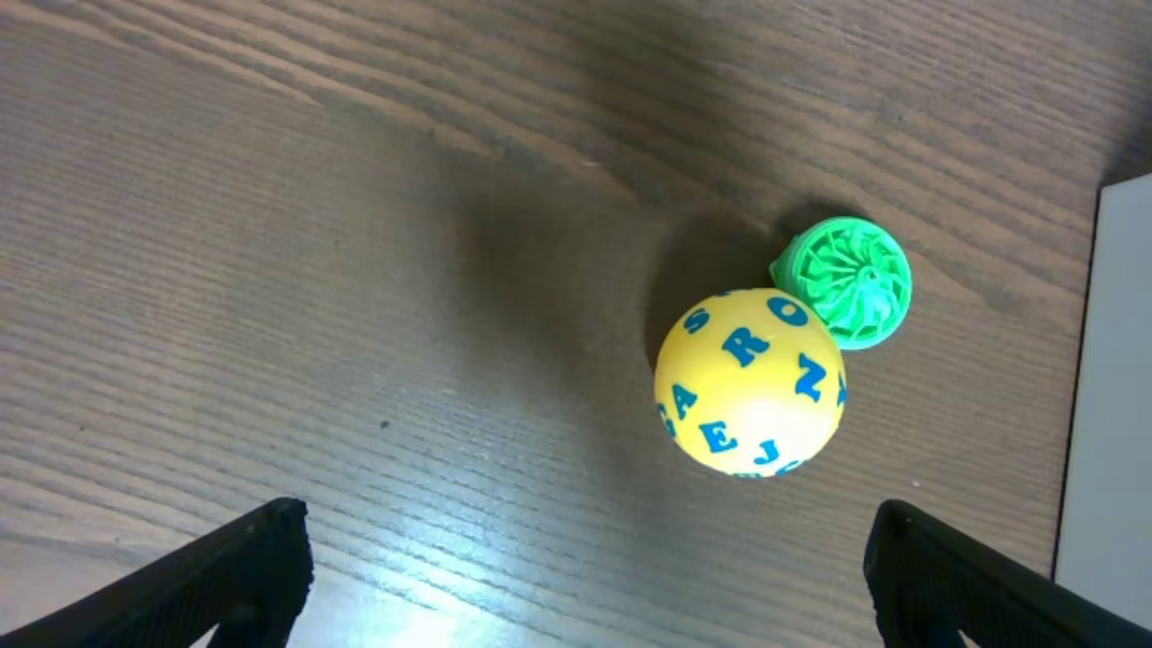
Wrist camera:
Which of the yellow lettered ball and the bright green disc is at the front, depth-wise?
The yellow lettered ball is the nearer one.

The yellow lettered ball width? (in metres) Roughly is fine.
I'd estimate 0.06 m.

